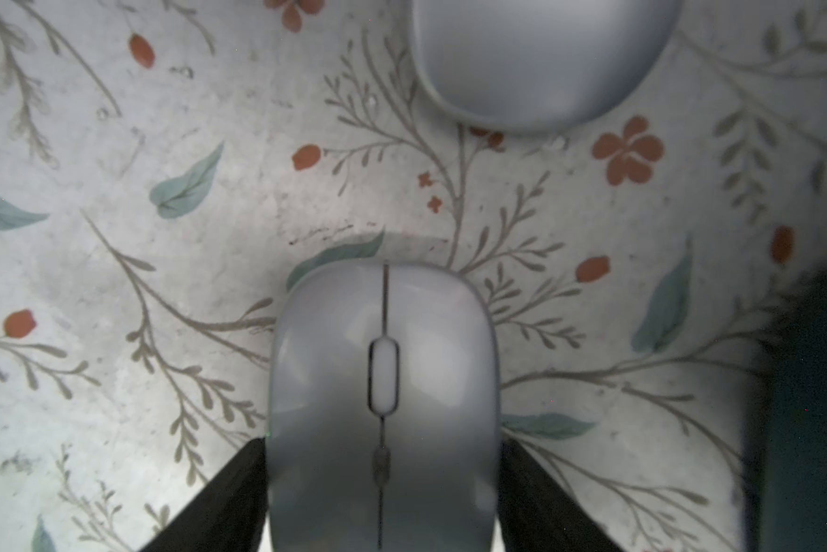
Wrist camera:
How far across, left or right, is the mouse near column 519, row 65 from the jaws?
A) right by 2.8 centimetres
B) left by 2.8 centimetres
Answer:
A)
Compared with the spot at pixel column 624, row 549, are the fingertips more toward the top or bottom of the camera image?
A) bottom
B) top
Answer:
B)
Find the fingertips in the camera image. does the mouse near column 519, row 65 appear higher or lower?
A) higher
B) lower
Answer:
A)
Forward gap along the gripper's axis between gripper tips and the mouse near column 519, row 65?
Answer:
1.9 centimetres
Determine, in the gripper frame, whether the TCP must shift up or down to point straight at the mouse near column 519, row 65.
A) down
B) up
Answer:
B)
